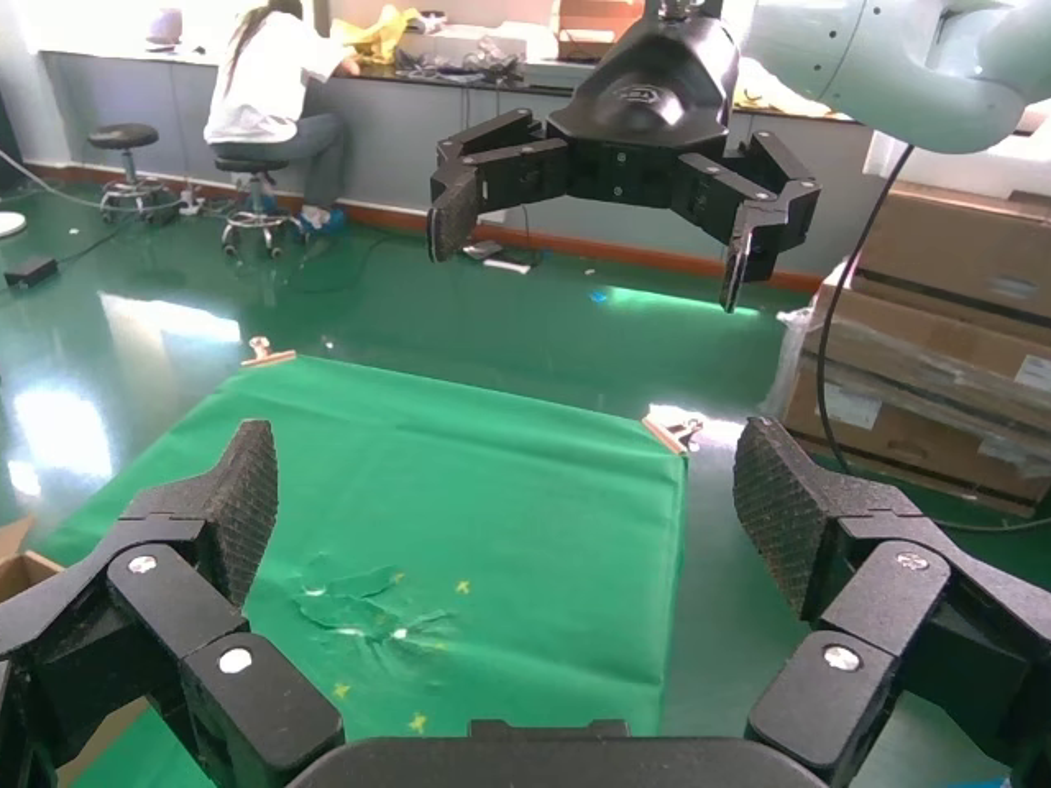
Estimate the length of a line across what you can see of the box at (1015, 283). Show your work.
Physical size ≈ 26.6 cm
Edges: (1003, 332), (1036, 204)
Size in pixels = √((1036 − 1003)² + (332 − 204)²) = 132 px
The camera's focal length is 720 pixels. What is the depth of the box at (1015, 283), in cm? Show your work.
Depth = focal length × physical size / size in pixels = 720 × 26.6 / 132 = 145.1 cm
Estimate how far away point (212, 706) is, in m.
0.08
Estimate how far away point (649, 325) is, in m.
2.63
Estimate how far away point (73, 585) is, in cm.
10.2
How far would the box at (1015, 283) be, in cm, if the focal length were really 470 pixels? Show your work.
Depth = focal length × physical size / size in pixels = 470 × 26.6 / 132 = 94.7 cm
